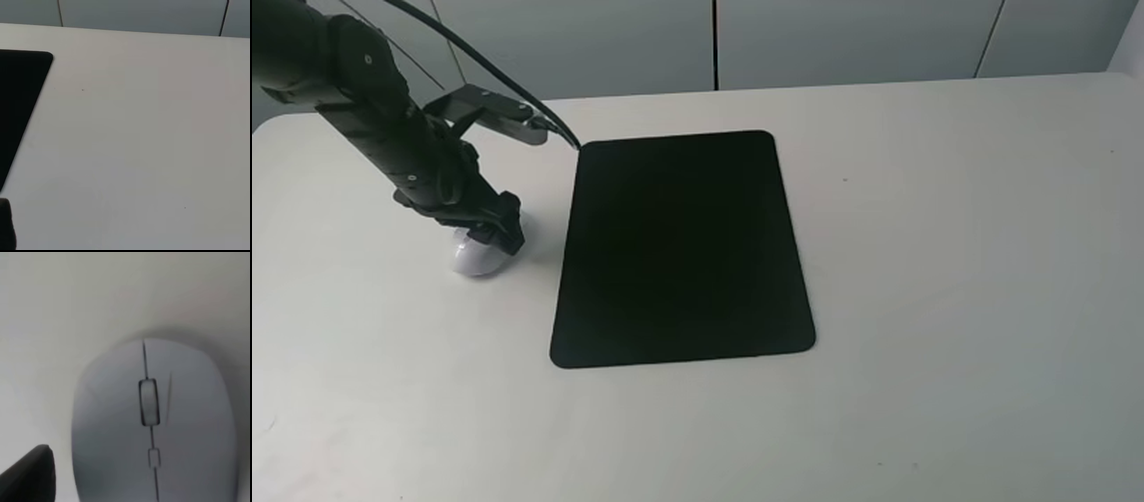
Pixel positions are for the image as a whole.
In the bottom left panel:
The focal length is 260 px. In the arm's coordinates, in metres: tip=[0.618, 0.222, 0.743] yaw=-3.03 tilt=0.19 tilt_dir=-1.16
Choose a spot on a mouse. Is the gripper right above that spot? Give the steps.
Mouse: pixel (152, 424)
Going straight down, the gripper lands at: (153, 452)
Gap right in the image ≈ -0.001 m
Gap up in the image ≈ 0.019 m
Image right, in the arm's axes = (cos(yaw), sin(yaw)) = (cos(-3.03), sin(-3.03)) = (-0.994, -0.111)
Image up, in the arm's axes = (-sin(yaw), cos(yaw)) = (0.111, -0.994)
Move = gap right * image right + gap up * image up = -0.001 * (-0.994, -0.111) + 0.019 * (0.111, -0.994) = (0.003, -0.019) m
Goal = tip + move = (0.618, 0.222) + (0.003, -0.019) = (0.621, 0.203) m
Length of the move = sqrt(0.003^2 + (-0.019)^2) = 0.019 m
Lined up (within 0.02 m)? 0.019 < 0.02, so yes
